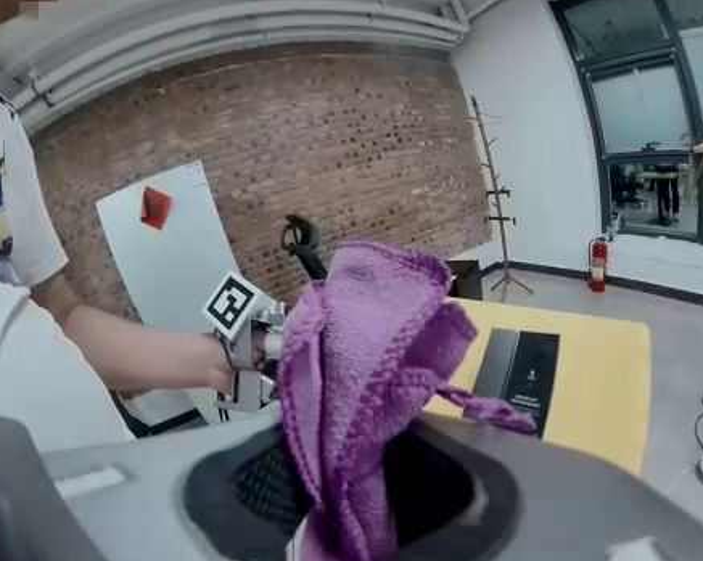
Query: Quick check: how far is the point at 526,229 from the point located at 518,362 in m? Number only.
Result: 2.50
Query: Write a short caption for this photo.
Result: A purple cloth is held up close to the camera in a room with a yellow table.
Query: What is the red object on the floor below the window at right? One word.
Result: extinguisher
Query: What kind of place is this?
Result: an indoor room with a brick wall
